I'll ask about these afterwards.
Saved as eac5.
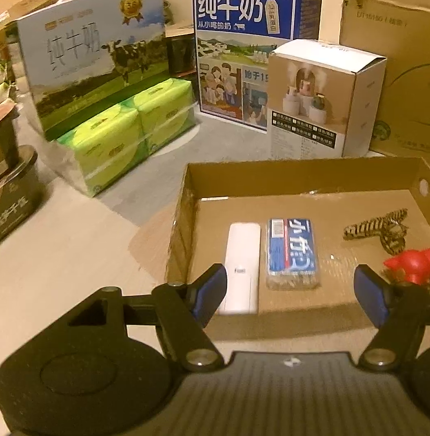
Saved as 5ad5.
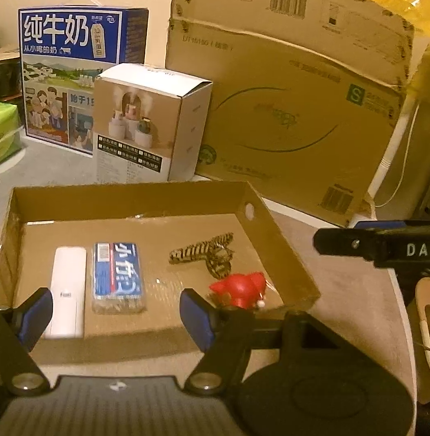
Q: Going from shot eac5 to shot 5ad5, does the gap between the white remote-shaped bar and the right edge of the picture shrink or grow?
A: grow
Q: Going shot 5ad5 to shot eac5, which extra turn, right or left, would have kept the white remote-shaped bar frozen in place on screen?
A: right
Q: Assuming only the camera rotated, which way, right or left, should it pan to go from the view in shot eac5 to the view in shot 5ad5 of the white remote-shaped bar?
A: right
